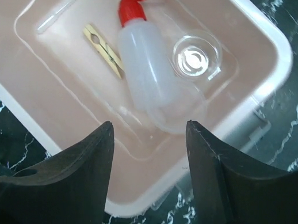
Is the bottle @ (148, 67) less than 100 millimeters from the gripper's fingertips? No
